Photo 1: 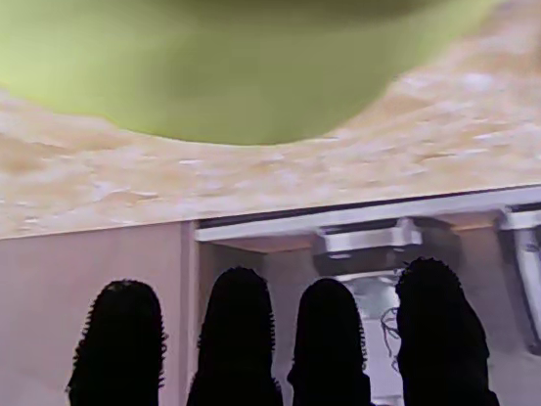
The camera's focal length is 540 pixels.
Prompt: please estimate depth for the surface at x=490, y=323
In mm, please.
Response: 369mm.

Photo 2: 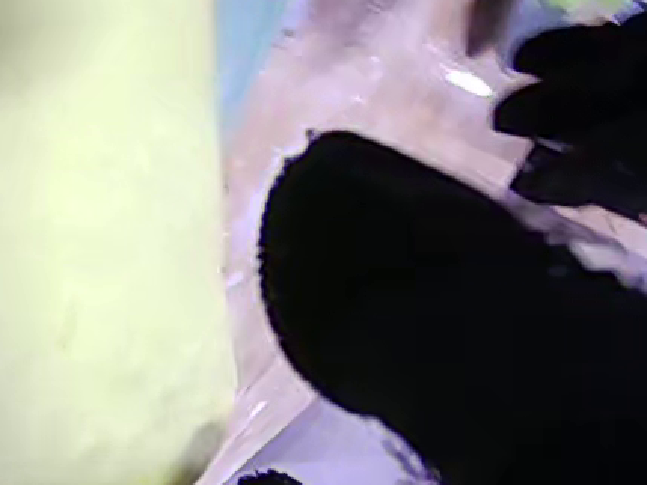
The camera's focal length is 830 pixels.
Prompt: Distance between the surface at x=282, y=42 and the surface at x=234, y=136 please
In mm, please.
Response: 33mm.

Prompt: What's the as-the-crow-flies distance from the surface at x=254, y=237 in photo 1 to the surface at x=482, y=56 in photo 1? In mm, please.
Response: 256mm.

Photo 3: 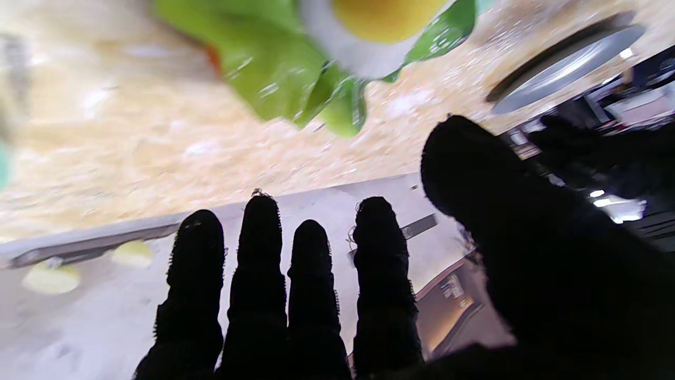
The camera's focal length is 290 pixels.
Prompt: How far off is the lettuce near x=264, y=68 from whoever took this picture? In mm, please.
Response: 114mm.

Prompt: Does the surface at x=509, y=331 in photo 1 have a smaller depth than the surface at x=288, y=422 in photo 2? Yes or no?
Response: Yes.

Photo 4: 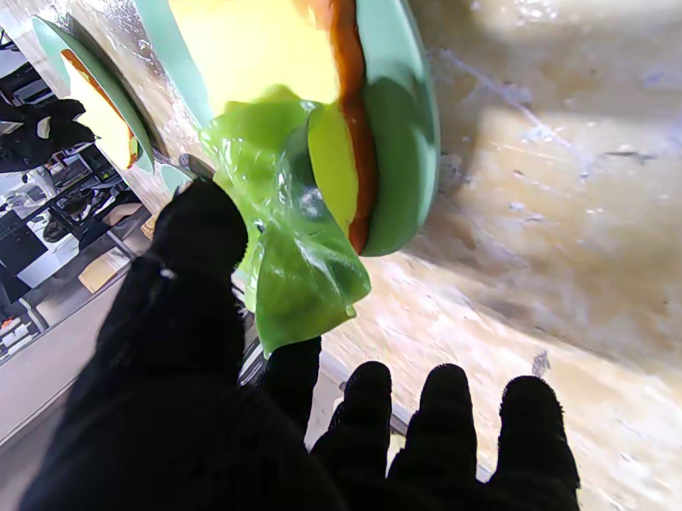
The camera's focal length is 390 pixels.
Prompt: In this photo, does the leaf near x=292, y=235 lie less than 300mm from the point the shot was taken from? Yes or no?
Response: Yes.

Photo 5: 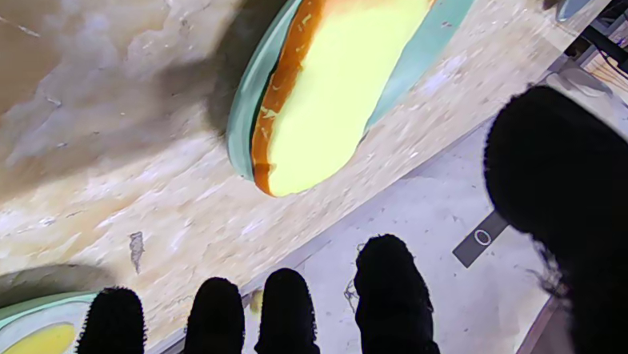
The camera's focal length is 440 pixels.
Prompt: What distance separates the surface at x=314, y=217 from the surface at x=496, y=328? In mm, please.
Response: 336mm.

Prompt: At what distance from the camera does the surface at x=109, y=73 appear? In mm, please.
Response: 150mm.

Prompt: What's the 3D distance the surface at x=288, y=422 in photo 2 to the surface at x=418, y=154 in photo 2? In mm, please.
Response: 248mm.

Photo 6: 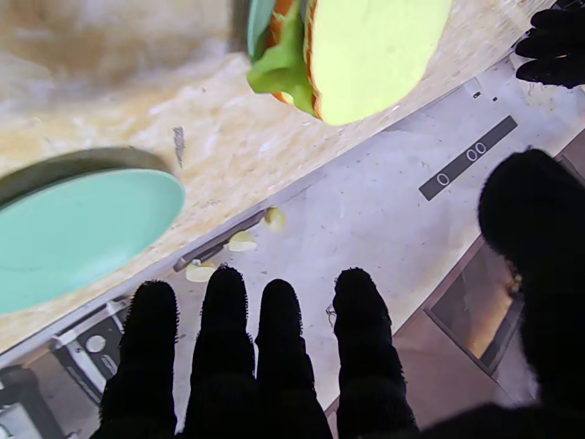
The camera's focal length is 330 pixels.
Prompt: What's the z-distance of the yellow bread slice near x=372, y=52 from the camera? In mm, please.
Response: 207mm.

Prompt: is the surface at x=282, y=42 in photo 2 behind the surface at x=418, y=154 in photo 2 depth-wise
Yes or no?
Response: No.

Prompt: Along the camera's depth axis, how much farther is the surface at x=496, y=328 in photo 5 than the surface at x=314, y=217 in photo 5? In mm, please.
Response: 112mm.

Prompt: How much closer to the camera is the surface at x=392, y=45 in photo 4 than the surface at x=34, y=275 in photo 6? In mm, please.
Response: 164mm.

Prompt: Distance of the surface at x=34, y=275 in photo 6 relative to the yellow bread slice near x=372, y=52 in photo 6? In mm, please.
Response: 310mm.

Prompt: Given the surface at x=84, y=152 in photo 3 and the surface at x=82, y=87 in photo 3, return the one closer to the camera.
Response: The surface at x=82, y=87 in photo 3.

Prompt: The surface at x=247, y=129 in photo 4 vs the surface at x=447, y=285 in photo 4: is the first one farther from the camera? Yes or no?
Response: No.

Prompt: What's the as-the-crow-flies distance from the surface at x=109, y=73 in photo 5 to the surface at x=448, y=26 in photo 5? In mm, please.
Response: 210mm.

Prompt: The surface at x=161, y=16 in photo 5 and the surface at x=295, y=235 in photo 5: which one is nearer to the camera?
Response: The surface at x=161, y=16 in photo 5.

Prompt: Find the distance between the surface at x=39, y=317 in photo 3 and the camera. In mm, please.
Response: 292mm.

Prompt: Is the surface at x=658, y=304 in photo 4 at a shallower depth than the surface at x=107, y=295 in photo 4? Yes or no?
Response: Yes.

